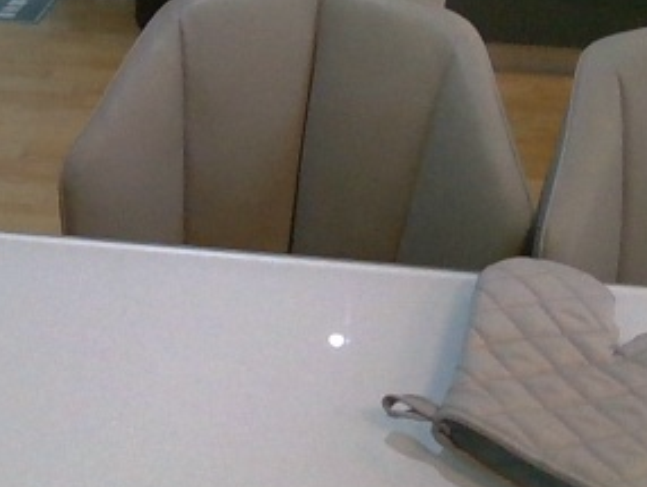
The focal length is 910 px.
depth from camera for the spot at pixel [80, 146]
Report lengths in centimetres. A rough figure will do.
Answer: Roughly 87cm.
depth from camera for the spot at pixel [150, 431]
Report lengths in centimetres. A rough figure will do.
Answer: Roughly 59cm.
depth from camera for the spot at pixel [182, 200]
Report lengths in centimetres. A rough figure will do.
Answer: Roughly 92cm.
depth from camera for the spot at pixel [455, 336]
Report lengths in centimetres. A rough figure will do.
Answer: Roughly 72cm.
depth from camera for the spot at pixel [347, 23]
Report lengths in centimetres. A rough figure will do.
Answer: Roughly 89cm.
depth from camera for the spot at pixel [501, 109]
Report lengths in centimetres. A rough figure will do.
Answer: Roughly 90cm.
